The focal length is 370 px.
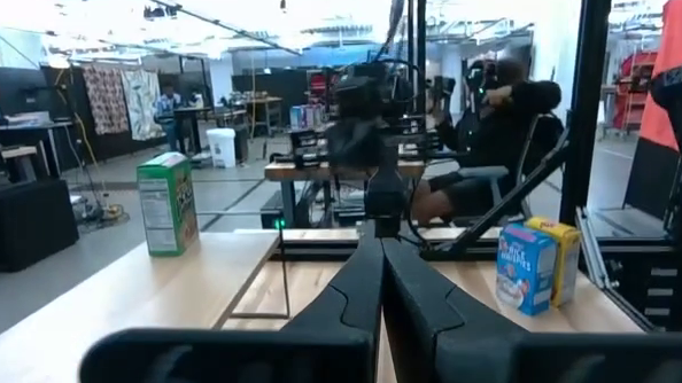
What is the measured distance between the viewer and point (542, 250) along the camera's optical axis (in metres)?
0.539

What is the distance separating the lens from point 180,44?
5169 millimetres

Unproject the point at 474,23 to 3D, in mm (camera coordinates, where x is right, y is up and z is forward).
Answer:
(1713, 2153, 4699)

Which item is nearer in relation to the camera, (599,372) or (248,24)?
(599,372)

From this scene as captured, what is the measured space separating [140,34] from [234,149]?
196.7 centimetres

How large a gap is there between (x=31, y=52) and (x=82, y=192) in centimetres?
212.4

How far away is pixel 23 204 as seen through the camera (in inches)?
111.39

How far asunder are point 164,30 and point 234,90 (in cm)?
118.7

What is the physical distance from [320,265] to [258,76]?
493.7 cm

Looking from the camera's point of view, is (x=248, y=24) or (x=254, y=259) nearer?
(x=254, y=259)

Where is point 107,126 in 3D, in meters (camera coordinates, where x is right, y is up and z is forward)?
(-2.966, 0.823, 4.765)

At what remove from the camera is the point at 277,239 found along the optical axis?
0.550 meters

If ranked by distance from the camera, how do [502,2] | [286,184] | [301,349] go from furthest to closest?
[502,2]
[286,184]
[301,349]

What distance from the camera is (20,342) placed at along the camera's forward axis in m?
0.331

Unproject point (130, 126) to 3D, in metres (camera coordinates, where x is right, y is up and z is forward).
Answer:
(-2.811, 0.866, 5.008)

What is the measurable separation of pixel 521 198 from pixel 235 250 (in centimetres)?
53.9

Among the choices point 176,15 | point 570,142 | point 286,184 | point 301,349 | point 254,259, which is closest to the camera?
point 301,349

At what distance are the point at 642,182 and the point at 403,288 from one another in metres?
4.153

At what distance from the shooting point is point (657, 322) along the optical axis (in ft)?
2.396

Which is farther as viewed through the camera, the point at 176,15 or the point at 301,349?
the point at 176,15

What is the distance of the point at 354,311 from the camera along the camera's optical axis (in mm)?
63

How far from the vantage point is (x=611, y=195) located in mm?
3639

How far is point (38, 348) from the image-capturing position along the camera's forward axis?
32.3 cm
